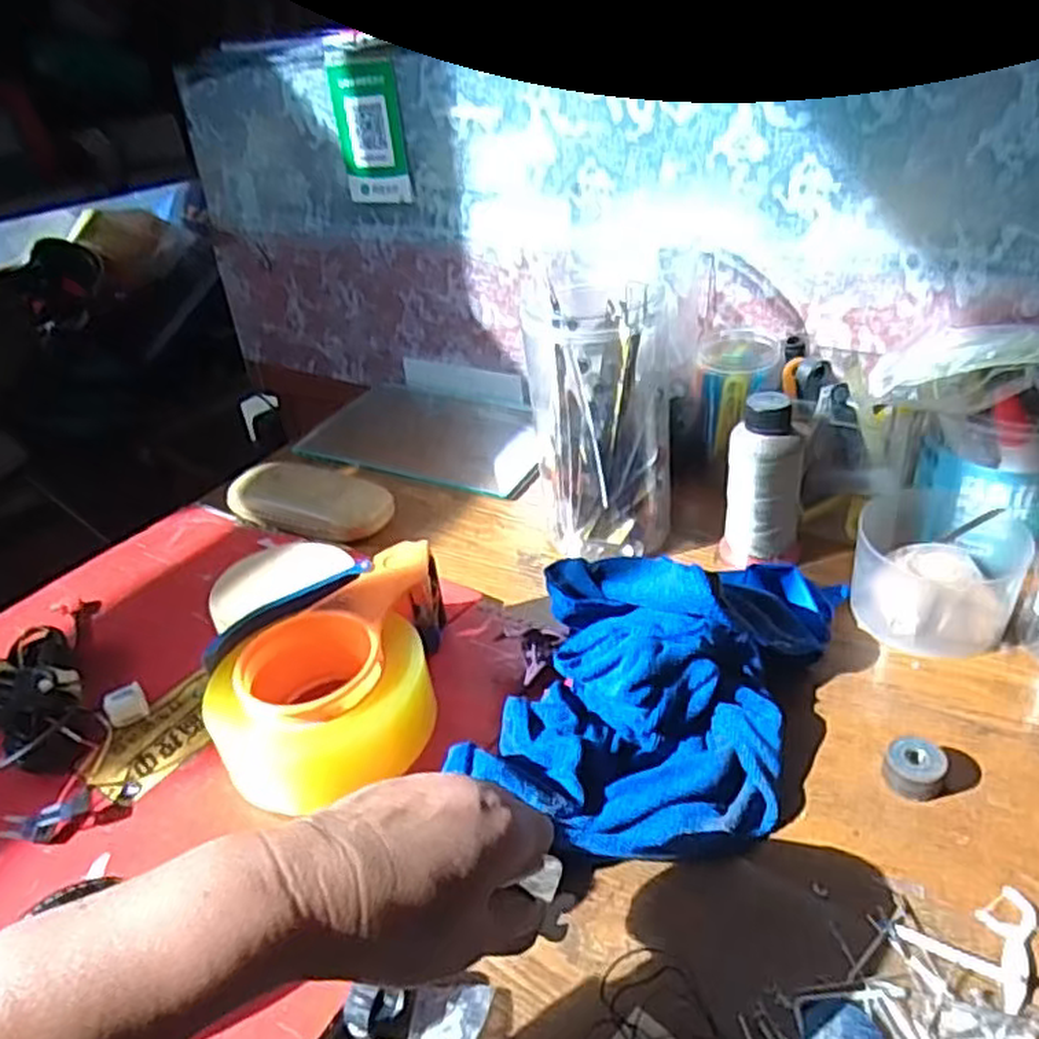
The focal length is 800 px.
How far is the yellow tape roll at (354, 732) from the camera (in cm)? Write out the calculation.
Edge pixels: (215, 750), (426, 660)
Real size ≈ 12.7 cm
Size in pixels = √((426 − 215)² + (750 − 660)²) = 229 px
Depth = focal length × real size / size in pixels = 800 × 12.7 / 229 = 44.4 cm
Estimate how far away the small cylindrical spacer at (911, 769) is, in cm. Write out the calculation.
Edge pixels: (881, 769), (948, 769)
Real size ≈ 3.5 cm
Size in pixels = 948 − 881 = 67 px
Depth = focal length × real size / size in pixels = 800 × 3.5 / 67 = 41.8 cm
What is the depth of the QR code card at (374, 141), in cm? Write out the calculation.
Edge pixels: (358, 61), (382, 205)
Real size ≈ 13.9 cm
Size in pixels = √((382 − 358)² + (205 − 61)²) = 146 px
Depth = focal length × real size / size in pixels = 800 × 13.9 / 146 = 76.2 cm
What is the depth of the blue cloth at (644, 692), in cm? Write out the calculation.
Edge pixels: (442, 771), (845, 590)
Real size ≈ 25.2 cm
Size in pixels = √((845 − 442)² + (771 − 590)²) = 442 px
Depth = focal length × real size / size in pixels = 800 × 25.2 / 442 = 45.6 cm
